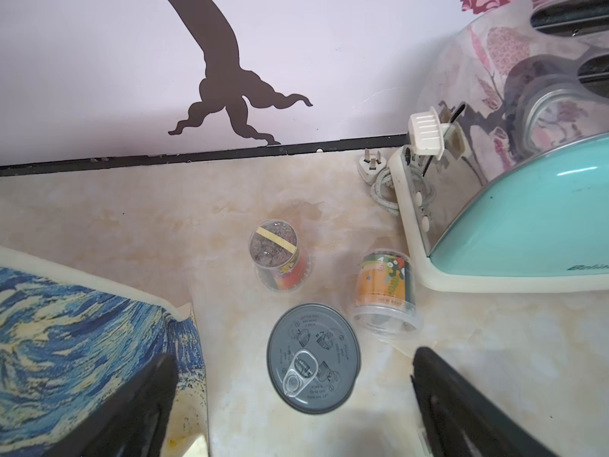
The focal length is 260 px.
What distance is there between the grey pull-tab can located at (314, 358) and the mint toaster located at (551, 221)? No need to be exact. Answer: approx. 20 centimeters
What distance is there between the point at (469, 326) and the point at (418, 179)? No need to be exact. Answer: approx. 15 centimeters
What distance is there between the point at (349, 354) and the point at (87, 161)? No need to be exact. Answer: approx. 57 centimeters
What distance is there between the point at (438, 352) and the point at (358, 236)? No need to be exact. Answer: approx. 15 centimeters
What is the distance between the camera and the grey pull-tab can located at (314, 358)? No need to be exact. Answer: approx. 20 centimeters
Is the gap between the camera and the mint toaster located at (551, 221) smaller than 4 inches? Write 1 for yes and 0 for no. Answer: 0
